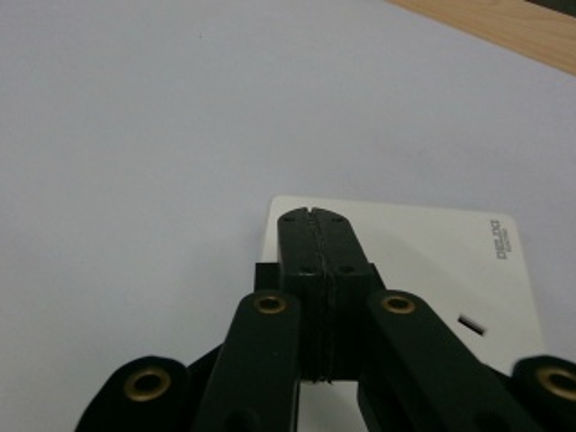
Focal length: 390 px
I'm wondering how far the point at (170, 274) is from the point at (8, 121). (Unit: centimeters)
Straight line: 13.6 centimeters.
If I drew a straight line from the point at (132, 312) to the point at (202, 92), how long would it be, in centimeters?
Approximately 12.3 centimeters.
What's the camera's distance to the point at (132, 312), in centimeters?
Approximately 14.4 centimeters.
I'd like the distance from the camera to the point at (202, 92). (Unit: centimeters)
21.1 centimeters or so.
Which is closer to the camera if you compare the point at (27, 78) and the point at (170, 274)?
The point at (170, 274), it seems.
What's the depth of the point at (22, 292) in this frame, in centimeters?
I'd estimate 14.9 centimeters.
